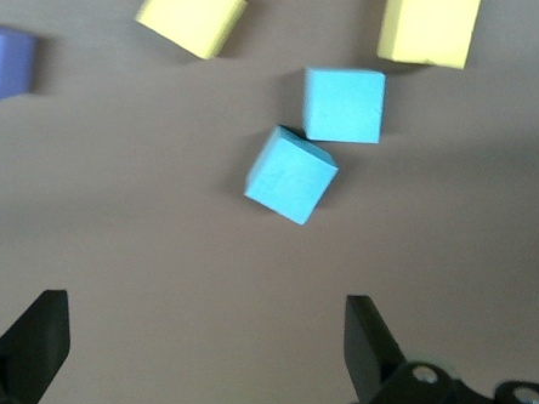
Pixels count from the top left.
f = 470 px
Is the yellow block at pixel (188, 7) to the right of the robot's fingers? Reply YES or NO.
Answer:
NO
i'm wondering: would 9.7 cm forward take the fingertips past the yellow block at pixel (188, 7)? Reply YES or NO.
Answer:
NO
